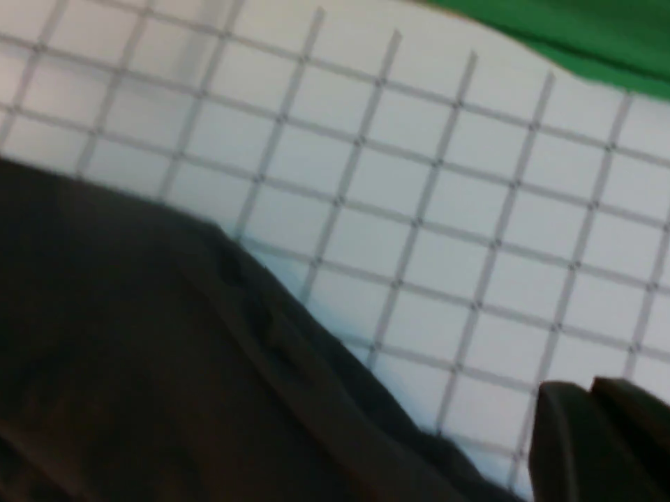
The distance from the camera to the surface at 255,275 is 0.344 meters.
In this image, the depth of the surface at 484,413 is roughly 0.338 meters.
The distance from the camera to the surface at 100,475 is 0.323 meters.
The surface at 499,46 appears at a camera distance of 0.368 meters.
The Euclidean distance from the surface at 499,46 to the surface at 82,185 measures 0.248 meters.
